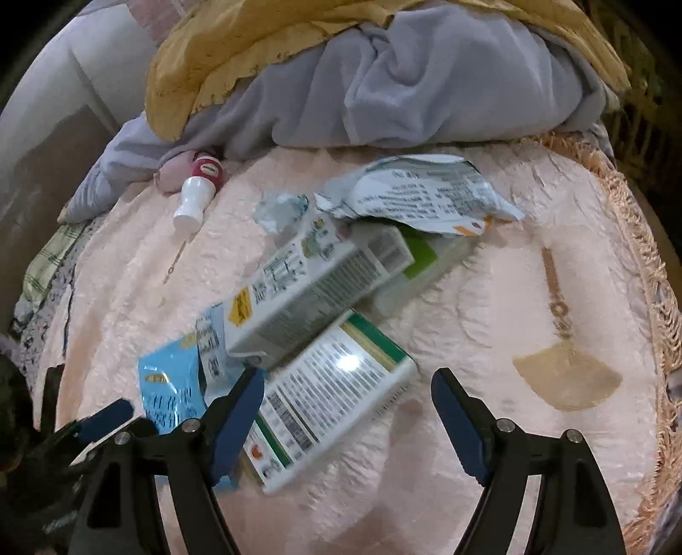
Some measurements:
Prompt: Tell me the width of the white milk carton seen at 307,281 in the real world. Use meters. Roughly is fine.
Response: 0.05 m

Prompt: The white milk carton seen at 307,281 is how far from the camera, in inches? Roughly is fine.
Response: 5 in

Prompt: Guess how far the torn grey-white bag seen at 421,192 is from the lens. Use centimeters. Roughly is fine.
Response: 14 cm

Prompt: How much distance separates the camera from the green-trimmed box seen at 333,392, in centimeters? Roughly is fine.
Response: 12 cm

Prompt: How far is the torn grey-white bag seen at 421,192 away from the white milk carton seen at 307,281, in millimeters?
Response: 82 mm

